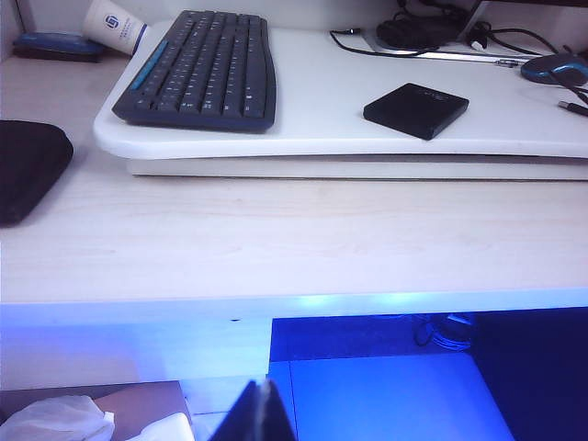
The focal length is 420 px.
**Would the point at (545, 317) be farther from the viewpoint than the point at (196, 15)? Answer yes or no.**
yes

**So how far is the point at (475, 322) from the point at (196, 15)? (Unit: mm)**
~1026 mm

**Of the two, the point at (300, 342) and the point at (85, 144), which one is farther back?**
The point at (300, 342) is deeper.

**distance from camera to the point at (475, 322)? (Unit: mm)**
It's about 1170 mm away.

**how far away is the point at (300, 342) from the point at (146, 290)
(Unit: mm)**
It's about 902 mm.

**From where this photo was taken, how far away is the point at (417, 103)? (Unit: mm)**
472 mm.

